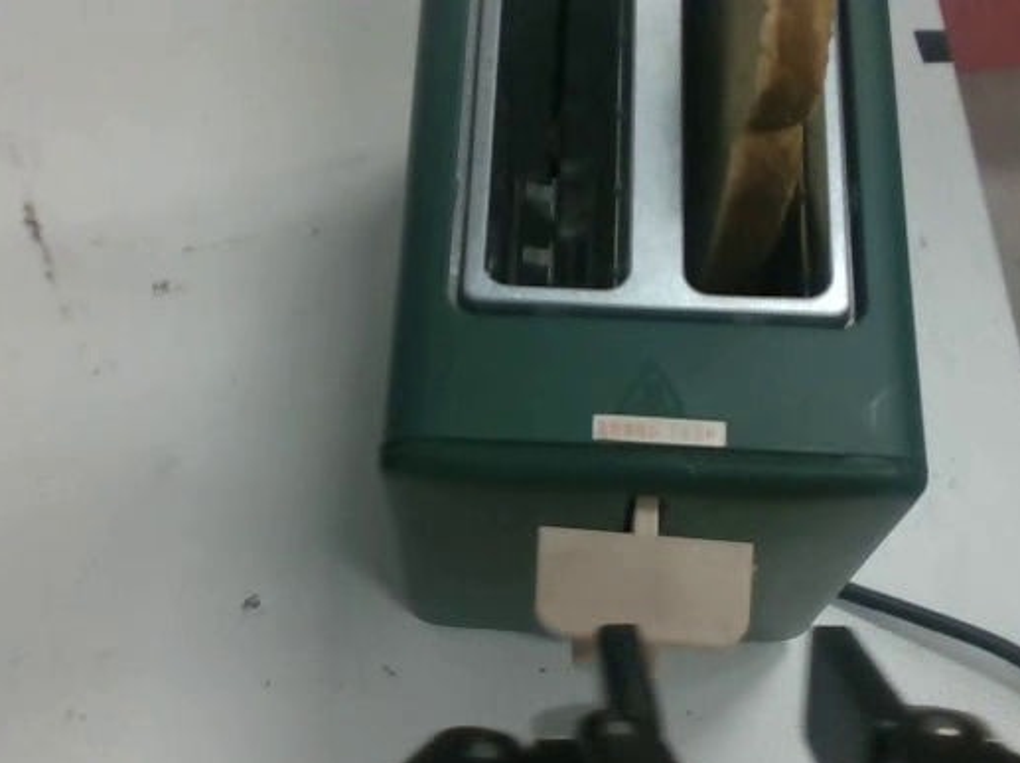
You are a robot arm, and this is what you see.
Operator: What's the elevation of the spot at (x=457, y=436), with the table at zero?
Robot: 0.162 meters
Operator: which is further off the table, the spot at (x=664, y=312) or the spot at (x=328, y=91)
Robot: the spot at (x=664, y=312)
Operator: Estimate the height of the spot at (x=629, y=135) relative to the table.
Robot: 0.160 meters
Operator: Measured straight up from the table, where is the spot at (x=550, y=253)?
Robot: 0.078 meters
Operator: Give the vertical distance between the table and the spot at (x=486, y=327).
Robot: 0.164 meters
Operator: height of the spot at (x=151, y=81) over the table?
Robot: 0.000 meters
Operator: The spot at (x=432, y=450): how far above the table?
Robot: 0.161 meters
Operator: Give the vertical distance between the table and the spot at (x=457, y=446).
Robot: 0.161 meters
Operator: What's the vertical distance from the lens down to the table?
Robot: 0.409 meters
